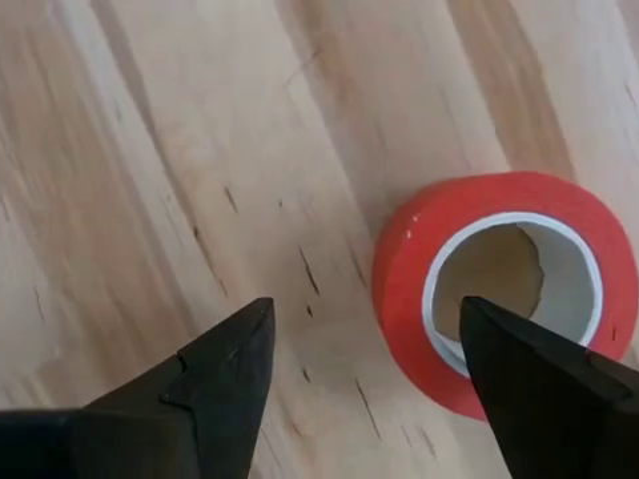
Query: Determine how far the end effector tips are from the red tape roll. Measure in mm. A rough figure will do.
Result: That's about 34 mm.
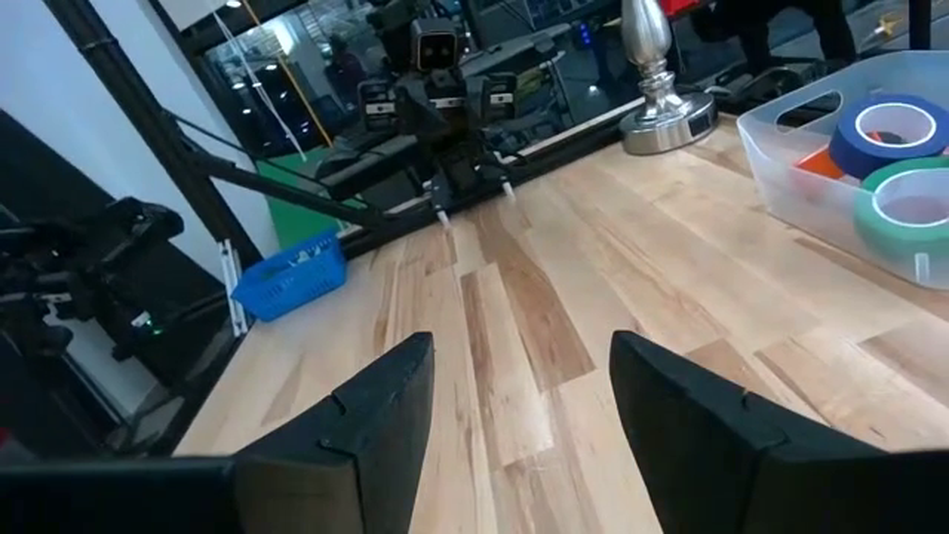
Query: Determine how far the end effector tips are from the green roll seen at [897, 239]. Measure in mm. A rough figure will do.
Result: That's about 305 mm.
